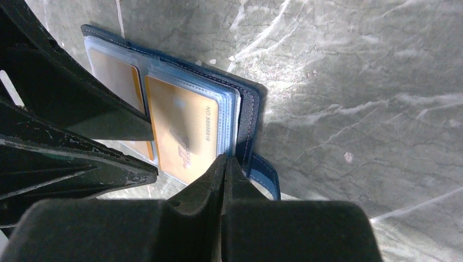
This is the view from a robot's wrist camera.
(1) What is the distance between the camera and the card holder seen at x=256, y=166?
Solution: 14.5 cm
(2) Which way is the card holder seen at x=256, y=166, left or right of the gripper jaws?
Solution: right
